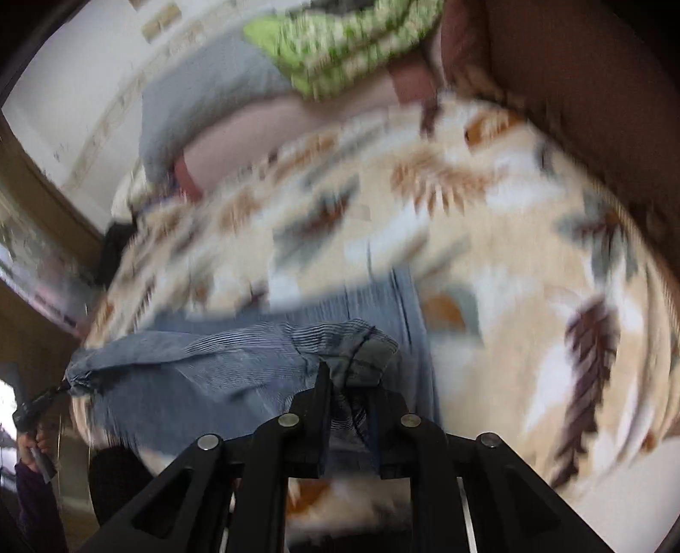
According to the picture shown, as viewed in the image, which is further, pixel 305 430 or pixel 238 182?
pixel 238 182

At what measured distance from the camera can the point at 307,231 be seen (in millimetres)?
360

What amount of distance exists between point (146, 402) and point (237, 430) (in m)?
0.197

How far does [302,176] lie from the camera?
475 mm

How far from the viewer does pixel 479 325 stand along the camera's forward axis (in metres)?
0.185

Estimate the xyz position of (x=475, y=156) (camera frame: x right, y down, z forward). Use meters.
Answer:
(0.195, -0.180, 0.318)

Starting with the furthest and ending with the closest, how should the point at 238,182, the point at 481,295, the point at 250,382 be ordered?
1. the point at 238,182
2. the point at 250,382
3. the point at 481,295

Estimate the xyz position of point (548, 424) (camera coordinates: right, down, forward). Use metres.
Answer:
(0.147, 0.099, 0.118)

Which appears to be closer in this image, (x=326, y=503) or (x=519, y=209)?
(x=326, y=503)

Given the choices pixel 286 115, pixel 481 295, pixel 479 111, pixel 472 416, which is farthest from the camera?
pixel 286 115

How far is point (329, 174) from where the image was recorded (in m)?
0.434

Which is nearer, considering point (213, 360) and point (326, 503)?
point (326, 503)

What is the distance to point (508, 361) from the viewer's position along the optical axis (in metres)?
0.158

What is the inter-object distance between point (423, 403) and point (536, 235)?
7.79 inches

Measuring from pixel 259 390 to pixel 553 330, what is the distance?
0.846 ft

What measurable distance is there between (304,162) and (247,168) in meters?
0.256

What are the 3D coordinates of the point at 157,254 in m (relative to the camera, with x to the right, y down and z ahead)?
(-0.519, -0.074, 0.619)

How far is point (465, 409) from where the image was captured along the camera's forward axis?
154mm

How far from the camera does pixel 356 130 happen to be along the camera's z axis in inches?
20.74

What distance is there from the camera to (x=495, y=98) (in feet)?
1.150

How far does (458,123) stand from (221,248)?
0.494m

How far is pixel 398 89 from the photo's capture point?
0.513 m

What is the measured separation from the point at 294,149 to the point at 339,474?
0.652 m
